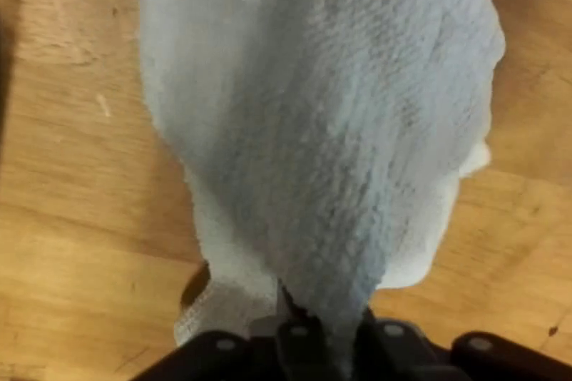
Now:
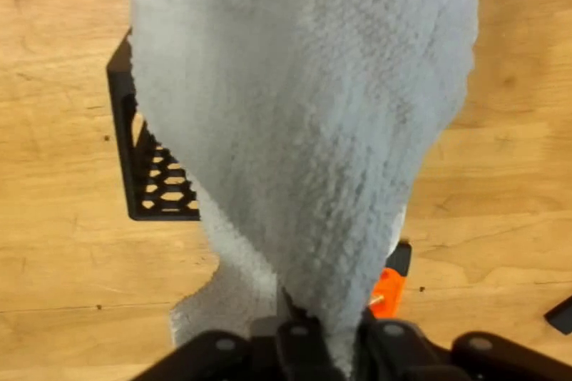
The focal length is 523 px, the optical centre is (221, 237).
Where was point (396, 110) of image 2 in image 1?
moved
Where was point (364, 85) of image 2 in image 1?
moved
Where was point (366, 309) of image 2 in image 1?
on the gripper
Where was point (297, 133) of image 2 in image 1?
moved
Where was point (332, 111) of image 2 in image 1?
moved
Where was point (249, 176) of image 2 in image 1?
moved
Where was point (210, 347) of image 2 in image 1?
on the gripper
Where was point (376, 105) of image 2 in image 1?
moved
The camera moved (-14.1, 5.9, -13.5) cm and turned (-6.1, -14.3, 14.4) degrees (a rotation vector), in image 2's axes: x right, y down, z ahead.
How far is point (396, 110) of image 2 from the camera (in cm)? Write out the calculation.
Match in image 1: it moved, so can't triangulate
Estimated depth ≈ 13.9 cm
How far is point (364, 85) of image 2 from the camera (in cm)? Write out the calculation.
Match in image 1: it moved, so can't triangulate
Estimated depth ≈ 13.9 cm
